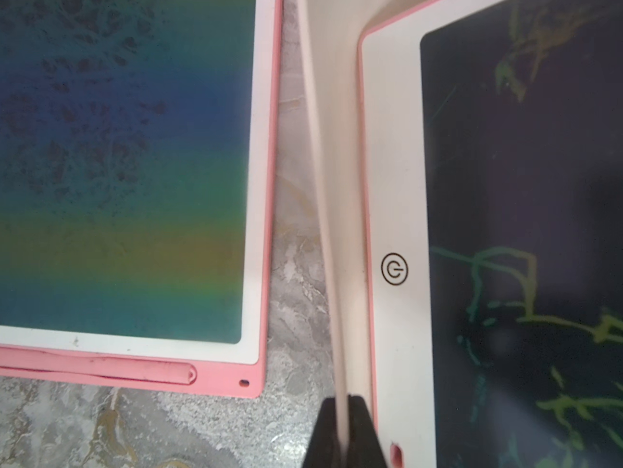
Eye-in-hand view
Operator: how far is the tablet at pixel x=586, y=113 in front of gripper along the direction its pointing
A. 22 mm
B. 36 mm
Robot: B.
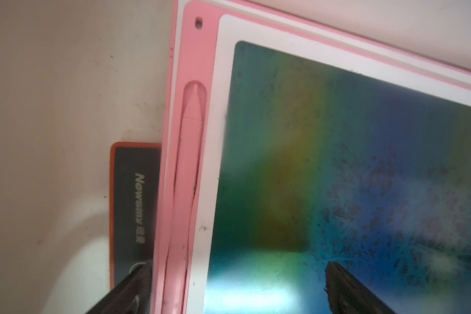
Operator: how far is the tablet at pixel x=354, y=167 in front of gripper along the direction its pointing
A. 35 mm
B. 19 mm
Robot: A.
